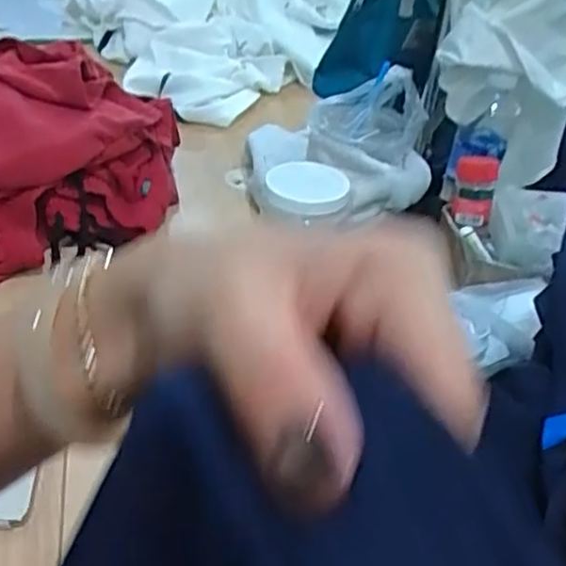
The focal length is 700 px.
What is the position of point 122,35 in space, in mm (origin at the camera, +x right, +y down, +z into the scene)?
(-310, -479, 1338)

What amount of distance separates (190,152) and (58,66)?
365mm

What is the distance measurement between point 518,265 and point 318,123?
30.6 cm

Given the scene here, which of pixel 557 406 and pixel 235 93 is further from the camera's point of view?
pixel 235 93

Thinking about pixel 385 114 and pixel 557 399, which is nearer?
pixel 557 399

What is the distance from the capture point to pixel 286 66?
1304mm

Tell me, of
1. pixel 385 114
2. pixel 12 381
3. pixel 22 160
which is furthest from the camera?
pixel 385 114

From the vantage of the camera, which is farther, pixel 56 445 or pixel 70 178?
pixel 70 178

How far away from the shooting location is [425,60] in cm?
95.1

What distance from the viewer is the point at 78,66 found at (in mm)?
822

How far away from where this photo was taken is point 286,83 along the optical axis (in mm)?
1318

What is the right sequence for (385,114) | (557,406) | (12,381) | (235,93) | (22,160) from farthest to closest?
(235,93) > (385,114) > (22,160) > (557,406) > (12,381)

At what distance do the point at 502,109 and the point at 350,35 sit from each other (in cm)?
20.9

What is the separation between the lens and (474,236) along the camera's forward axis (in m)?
0.775

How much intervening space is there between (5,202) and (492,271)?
0.523 m

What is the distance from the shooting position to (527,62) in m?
0.804

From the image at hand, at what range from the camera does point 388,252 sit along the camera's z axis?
0.162 meters

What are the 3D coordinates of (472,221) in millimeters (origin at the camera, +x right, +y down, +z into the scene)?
(198, -65, 783)

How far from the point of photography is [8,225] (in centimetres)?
74.7

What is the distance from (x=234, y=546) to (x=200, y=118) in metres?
1.124

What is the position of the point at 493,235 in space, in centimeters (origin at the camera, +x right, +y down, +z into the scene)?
(22.0, -5.0, 78.3)

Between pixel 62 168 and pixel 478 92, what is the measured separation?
1.615 ft

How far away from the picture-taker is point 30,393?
239 mm
